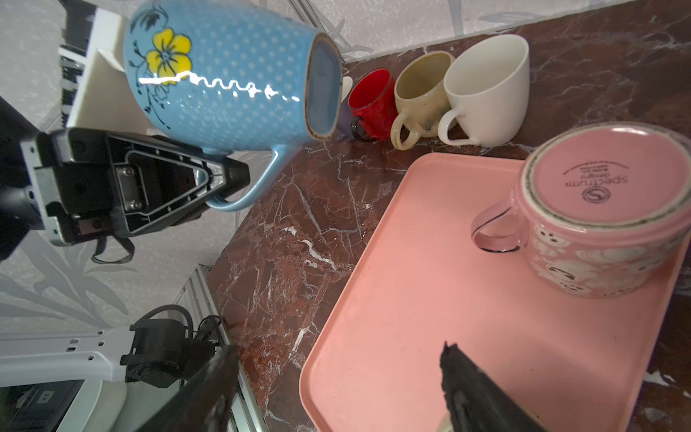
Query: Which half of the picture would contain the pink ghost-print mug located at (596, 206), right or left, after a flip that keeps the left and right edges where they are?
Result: right
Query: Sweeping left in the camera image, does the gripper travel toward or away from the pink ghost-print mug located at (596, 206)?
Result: away from
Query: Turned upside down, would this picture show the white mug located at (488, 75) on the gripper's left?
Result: yes
